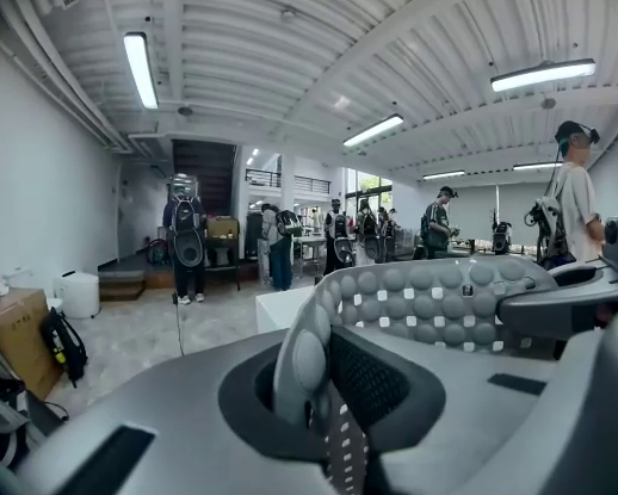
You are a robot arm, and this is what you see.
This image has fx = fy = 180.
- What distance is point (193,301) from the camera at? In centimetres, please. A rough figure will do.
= 237
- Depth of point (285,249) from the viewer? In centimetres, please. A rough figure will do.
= 285
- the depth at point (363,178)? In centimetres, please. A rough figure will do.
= 493
